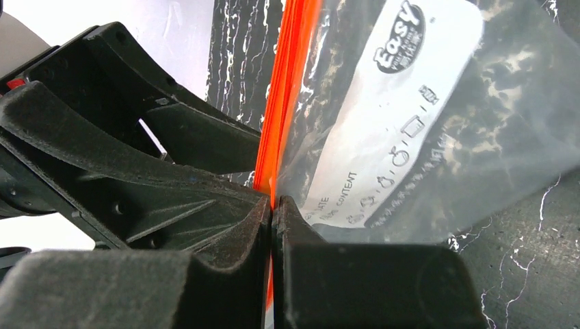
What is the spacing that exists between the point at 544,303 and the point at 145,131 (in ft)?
1.158

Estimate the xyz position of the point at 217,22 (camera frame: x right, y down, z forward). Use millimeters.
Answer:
(-161, -321, 655)

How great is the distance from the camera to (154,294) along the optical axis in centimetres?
3.1

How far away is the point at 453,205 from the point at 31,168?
340mm

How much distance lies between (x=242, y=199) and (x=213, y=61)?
0.620 metres

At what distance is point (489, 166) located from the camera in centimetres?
28.7

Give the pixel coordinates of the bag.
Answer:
(423,138)

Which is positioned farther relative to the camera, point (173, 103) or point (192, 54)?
point (192, 54)

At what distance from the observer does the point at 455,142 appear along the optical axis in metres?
0.308

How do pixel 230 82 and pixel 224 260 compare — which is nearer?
pixel 224 260

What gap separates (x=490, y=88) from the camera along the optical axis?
282mm

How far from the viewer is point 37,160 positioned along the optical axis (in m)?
0.116

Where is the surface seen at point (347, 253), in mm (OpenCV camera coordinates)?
(6, 10, 33)

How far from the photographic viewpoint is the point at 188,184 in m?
0.135

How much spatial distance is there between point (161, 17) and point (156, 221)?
63.2cm

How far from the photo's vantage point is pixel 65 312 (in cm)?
2.9

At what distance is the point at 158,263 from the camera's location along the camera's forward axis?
0.108 ft
